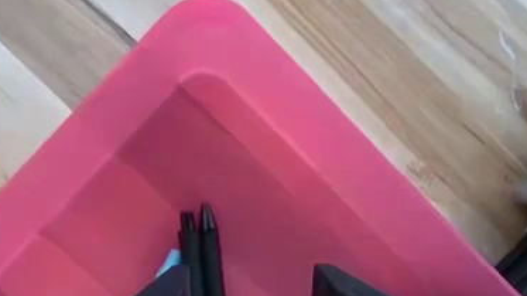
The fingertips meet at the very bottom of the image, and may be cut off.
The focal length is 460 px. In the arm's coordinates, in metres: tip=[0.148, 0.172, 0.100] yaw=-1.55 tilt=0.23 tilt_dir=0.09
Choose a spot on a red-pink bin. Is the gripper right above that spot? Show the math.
Red-pink bin: pixel (219, 190)
Going straight down, the gripper lands at: (240, 213)
Offset right in the image ≈ -0.010 m
Offset up in the image ≈ 0.011 m
Image right, in the arm's axes = (cos(yaw), sin(yaw)) = (cos(-1.55), sin(-1.55)) = (0.021, -1.000)
Image up, in the arm's axes = (-sin(yaw), cos(yaw)) = (1.000, 0.021)
Move = offset right * image right + offset up * image up = -0.010 * (0.021, -1.000) + 0.011 * (1.000, 0.021) = (0.011, 0.010) m
New position = tip + move = (0.148, 0.172) + (0.011, 0.010) = (0.159, 0.182) m
Distance to move = sqrt(0.011^2 + 0.010^2) = 0.015 m
Lined up (within 0.02 m)? 0.015 < 0.02, so yes
